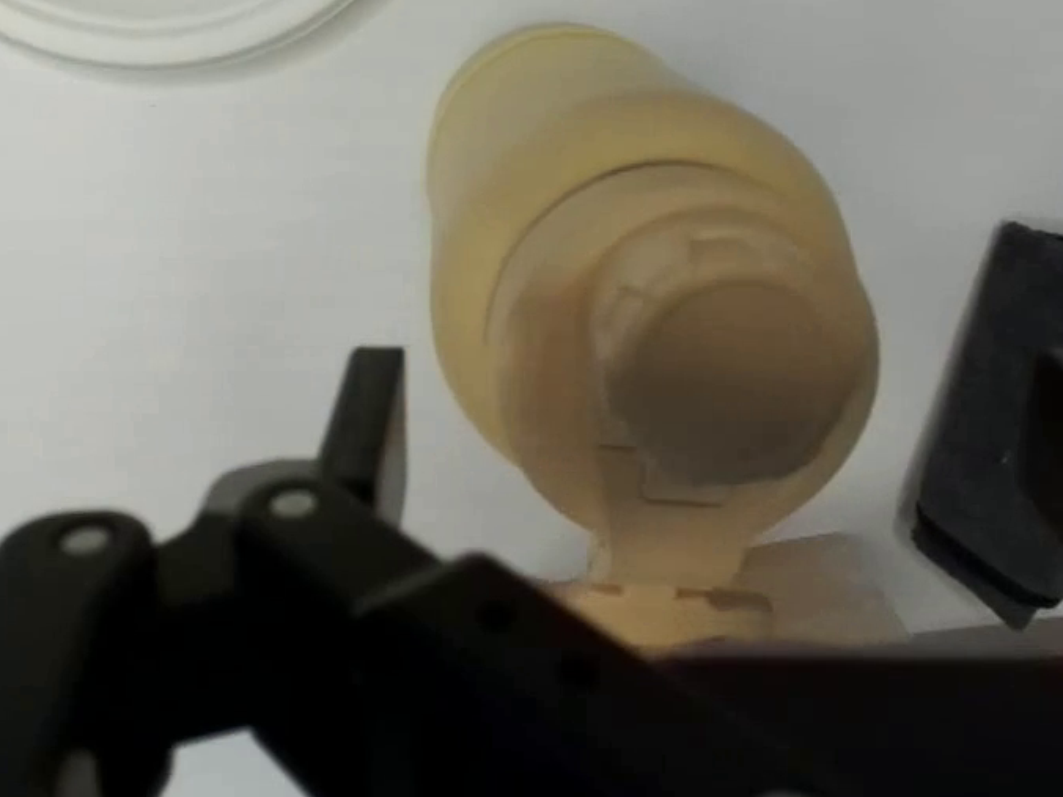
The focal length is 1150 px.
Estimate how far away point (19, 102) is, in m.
0.415
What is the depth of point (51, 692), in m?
0.088
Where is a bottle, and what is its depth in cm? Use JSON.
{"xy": [650, 307], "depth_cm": 18.0}
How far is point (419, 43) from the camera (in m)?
0.414
